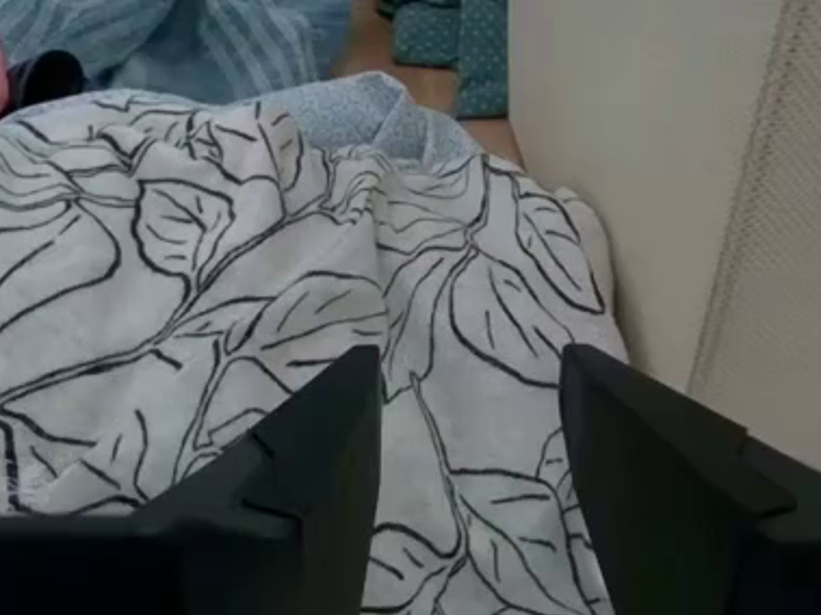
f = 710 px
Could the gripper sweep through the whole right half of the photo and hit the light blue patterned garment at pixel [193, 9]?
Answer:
no
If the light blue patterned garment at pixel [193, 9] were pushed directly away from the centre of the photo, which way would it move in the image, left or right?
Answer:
left
